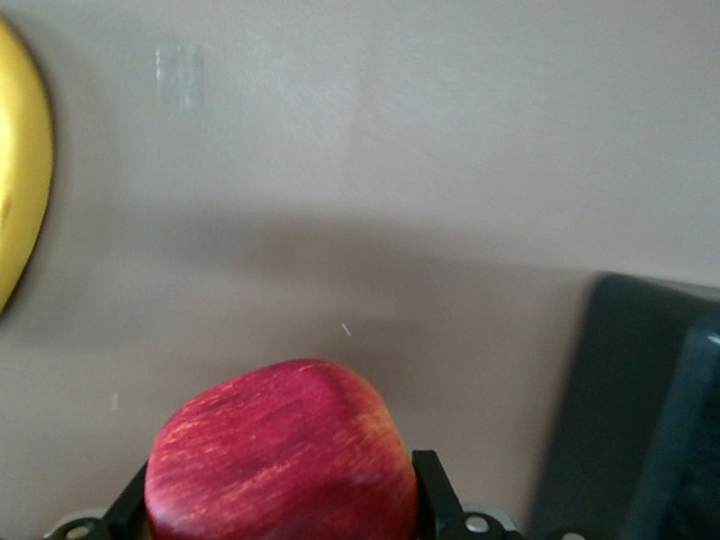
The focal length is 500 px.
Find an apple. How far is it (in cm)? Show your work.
Pixel: (281, 480)
Opposite edges: (147, 471), (413, 471)
Span in pixels = 413 - 147 = 266 px
Real span ≈ 7.0 cm
Depth = focal length · real span / span in pixels = 500 · 7.0 / 266 = 13.2 cm
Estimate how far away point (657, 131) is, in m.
0.256
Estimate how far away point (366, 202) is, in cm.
26.9
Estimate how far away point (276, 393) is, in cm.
14.2
